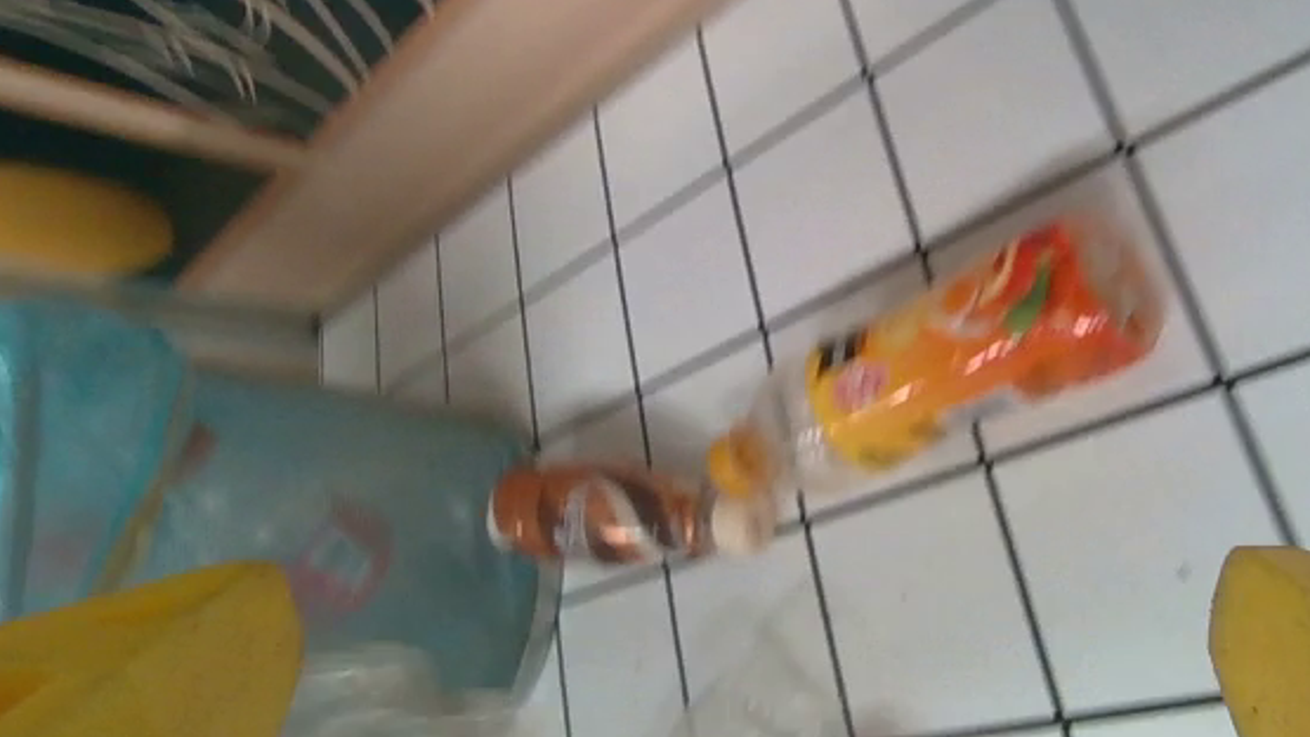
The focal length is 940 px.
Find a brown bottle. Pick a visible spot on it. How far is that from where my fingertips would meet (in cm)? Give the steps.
Where the fingertips would meet: pixel (749, 607), depth ≈ 9.3 cm
Brown bottle: pixel (612, 513), depth ≈ 46.7 cm
Forward = object depth − fingertip depth = 46.7 − 9.3 = 37.4 cm
Right of the fingertips ≈ -6.0 cm
Down from the fingertips ≈ 9.1 cm
Total distance = √(forward² + right² + down²) = √(37.4² + (-6.0)² + 9.1²) = 39.0 cm
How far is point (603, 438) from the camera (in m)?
0.56
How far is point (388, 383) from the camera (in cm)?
75.1
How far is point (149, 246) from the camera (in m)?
0.76
